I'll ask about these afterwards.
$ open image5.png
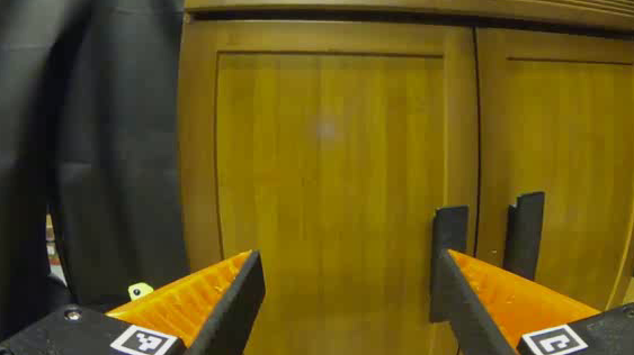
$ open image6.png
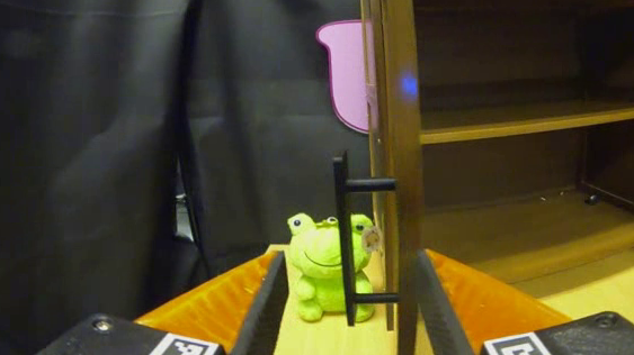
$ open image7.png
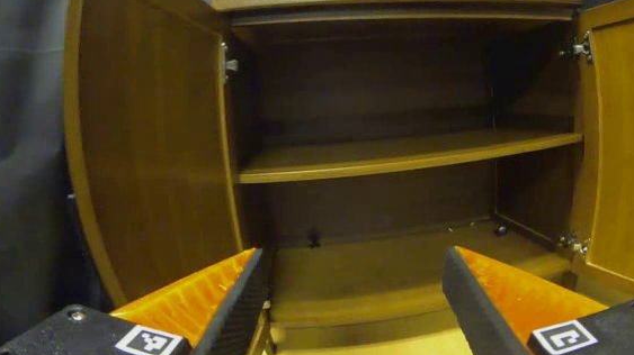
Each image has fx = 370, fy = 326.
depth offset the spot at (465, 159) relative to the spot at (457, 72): -278 mm
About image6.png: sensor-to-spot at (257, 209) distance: 891 mm
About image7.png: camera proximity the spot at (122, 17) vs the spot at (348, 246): the spot at (122, 17)
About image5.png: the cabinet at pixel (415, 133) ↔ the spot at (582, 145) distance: 198 mm
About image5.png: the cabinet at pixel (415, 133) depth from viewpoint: 310 mm
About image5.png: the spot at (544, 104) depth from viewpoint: 304 mm
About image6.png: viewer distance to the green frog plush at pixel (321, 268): 572 mm
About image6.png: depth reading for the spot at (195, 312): 107 mm
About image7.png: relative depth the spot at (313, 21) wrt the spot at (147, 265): 189 mm
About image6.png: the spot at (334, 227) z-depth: 583 mm
